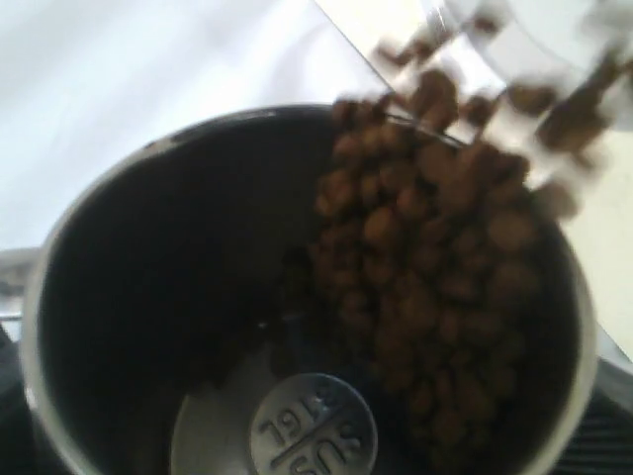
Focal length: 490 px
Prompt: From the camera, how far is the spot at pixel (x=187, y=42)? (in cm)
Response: 47.9 cm.

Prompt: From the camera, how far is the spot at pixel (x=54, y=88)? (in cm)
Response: 45.5 cm.

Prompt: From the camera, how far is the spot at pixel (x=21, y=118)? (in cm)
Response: 44.7 cm.

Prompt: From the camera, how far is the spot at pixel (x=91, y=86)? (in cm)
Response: 46.0 cm.

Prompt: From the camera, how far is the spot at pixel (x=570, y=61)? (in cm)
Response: 30.5 cm.

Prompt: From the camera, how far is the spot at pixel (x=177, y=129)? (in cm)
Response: 46.3 cm.

